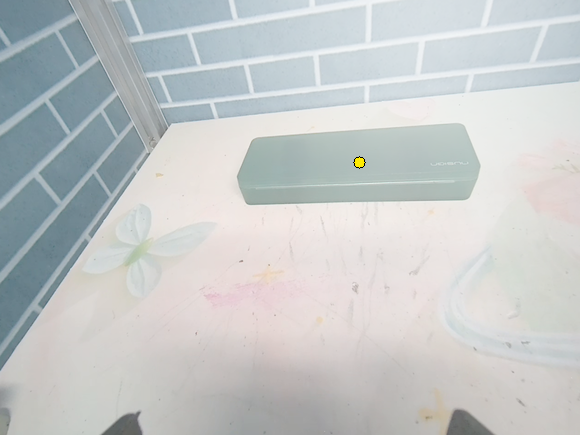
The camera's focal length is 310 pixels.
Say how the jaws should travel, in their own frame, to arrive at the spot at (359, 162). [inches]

Go 2.4 inches right, 1.0 inches up and 8.0 inches forward.

